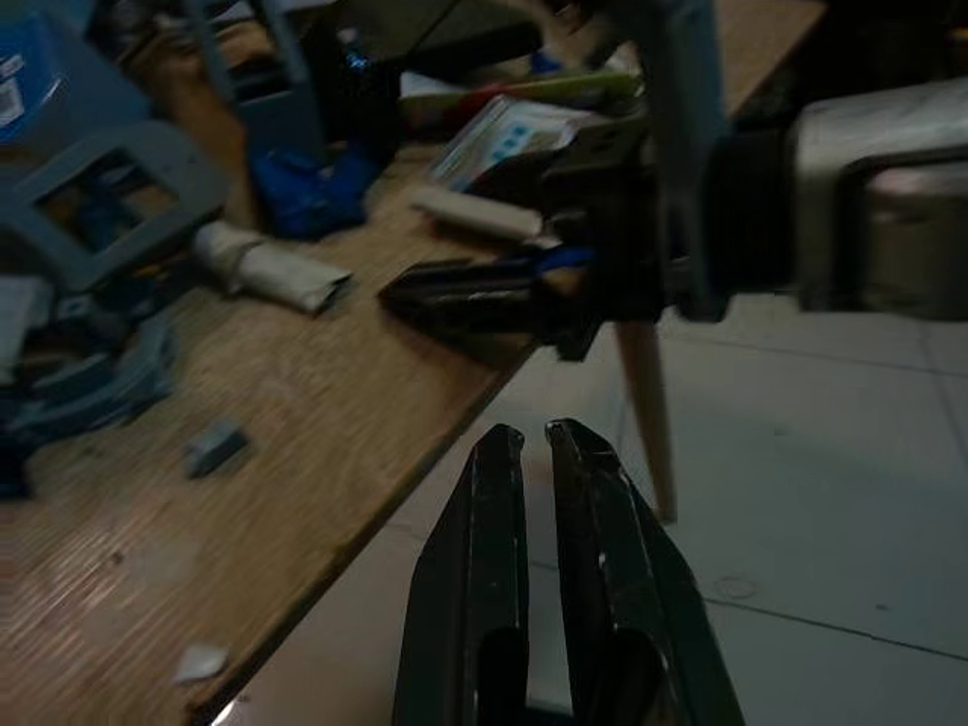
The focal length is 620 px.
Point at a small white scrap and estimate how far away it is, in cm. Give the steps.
Position in the image: (203, 661)
Edge pixels: (178, 665), (227, 656)
Apparent size = sqrt((227 - 178)^2 + (665 - 656)^2) = 50 px
Physical size ≈ 1.2 cm
Depth = focal length * physical size / apparent size = 620 * 1.2 / 50 = 14.9 cm
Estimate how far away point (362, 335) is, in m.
0.23
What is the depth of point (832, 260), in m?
0.17
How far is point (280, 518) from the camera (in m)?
0.18
